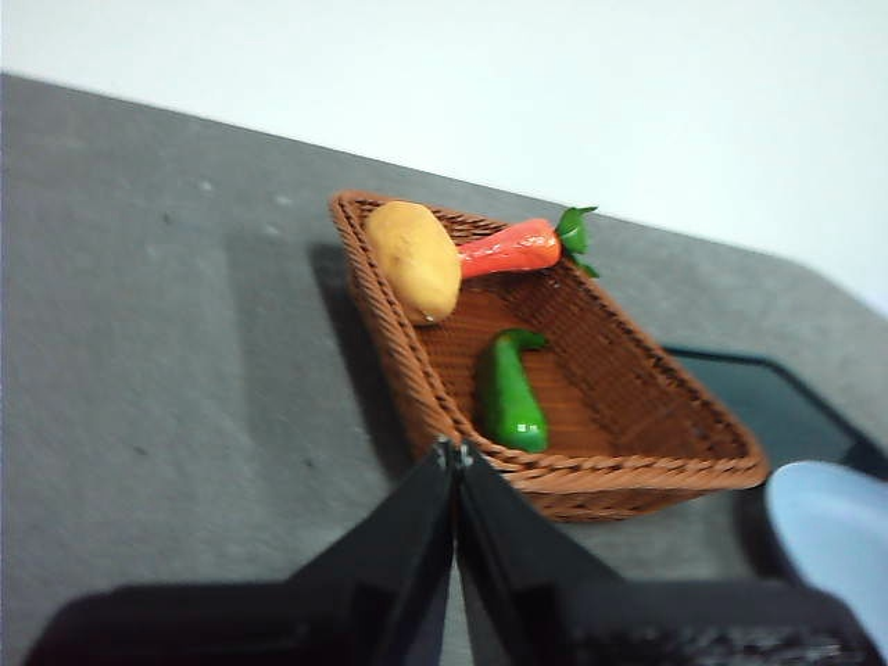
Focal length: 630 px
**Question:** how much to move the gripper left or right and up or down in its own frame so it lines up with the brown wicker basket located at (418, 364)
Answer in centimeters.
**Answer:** To center the brown wicker basket located at (418, 364) on the tool axis, the gripper moves 1.7 cm to the left and 4.4 cm down.

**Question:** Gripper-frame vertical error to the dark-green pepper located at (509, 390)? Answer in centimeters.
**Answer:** For the arm to point straight at the dark-green pepper located at (509, 390), its up/down shift in gripper coordinates is 7.6 cm down.

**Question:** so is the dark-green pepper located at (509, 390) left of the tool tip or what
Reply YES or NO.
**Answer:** NO

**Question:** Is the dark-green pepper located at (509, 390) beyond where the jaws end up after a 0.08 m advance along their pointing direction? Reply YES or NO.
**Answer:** YES

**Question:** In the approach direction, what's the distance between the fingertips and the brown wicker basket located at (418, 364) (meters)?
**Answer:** Depth-wise, along the approach, the brown wicker basket located at (418, 364) lies in front of the fingers by 0.155 m.

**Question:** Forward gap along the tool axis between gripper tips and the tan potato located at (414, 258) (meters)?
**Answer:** Along where the gripper points, the separation between its tips and the tan potato located at (414, 258) is 0.268 m.

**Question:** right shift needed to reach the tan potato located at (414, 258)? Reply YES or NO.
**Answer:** NO

